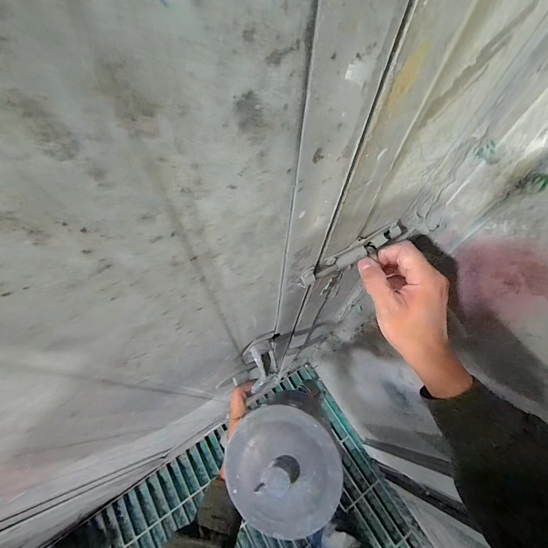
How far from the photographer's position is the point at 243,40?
0.069 meters

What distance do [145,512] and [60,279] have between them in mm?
1313

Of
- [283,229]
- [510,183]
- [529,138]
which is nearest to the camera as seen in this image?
[283,229]

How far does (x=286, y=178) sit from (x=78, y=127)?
0.269ft

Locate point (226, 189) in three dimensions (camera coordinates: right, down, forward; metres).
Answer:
(-0.020, -0.036, 0.111)

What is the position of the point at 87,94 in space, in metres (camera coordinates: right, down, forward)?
(-0.043, -0.042, 0.061)

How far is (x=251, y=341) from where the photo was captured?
0.374m

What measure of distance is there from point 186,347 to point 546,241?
1.111ft

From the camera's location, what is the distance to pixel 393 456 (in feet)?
3.263

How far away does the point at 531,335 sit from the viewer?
0.287 m

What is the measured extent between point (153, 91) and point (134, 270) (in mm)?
75

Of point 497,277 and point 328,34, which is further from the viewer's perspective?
point 497,277

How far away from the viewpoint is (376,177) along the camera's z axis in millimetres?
171

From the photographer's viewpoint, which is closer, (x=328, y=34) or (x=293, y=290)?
(x=328, y=34)

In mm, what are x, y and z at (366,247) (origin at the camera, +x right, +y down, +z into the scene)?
(94, -27, 265)

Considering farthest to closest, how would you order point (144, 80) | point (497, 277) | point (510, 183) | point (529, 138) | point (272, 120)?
point (497, 277), point (510, 183), point (529, 138), point (272, 120), point (144, 80)

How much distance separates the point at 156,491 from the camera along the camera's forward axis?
1.010 meters

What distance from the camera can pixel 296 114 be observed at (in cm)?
9.7

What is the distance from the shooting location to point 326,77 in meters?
0.090

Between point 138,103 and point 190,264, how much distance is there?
0.082 meters

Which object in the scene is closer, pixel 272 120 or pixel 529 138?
pixel 272 120

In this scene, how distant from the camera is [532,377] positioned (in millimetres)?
311

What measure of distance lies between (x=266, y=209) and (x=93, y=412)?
0.248 meters
